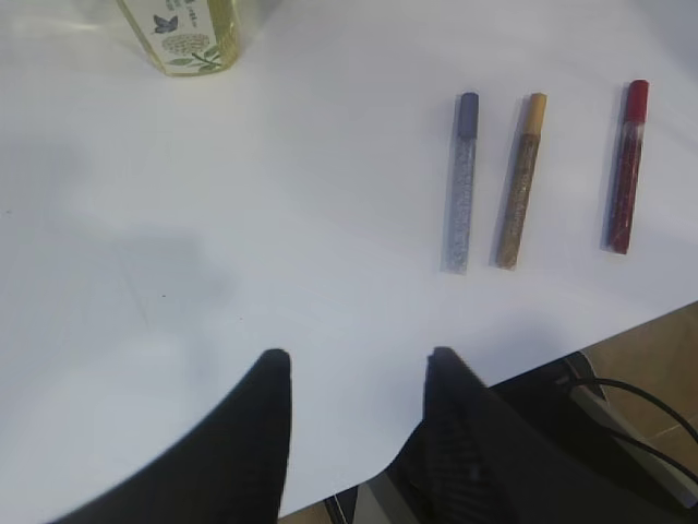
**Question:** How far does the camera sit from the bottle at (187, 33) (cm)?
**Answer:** The bottle at (187, 33) sits 32.2 centimetres from the camera.

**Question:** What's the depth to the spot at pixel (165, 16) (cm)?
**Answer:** The spot at pixel (165, 16) lies at roughly 30.0 centimetres from the camera.

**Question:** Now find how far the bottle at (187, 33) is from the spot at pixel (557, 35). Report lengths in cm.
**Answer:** A string stretched from the spot at pixel (557, 35) to the bottle at (187, 33) would measure 27.0 centimetres.

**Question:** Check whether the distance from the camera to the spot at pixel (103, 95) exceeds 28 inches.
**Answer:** No

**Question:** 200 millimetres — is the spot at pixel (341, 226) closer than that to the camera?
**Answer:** No

